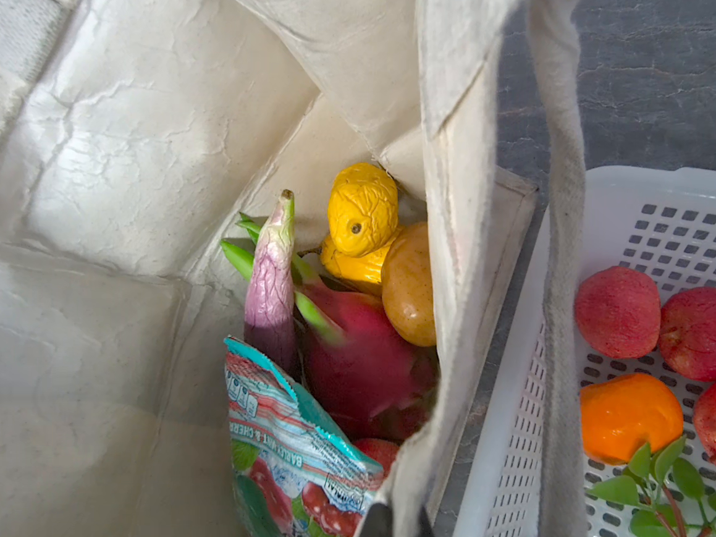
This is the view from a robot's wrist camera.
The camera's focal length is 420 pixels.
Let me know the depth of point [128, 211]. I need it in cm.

23.4cm

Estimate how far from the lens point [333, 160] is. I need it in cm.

27.2cm

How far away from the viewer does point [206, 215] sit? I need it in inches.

10.5in

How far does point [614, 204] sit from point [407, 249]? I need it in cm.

12.5cm

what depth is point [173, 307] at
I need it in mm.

287mm

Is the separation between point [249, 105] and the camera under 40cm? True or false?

true

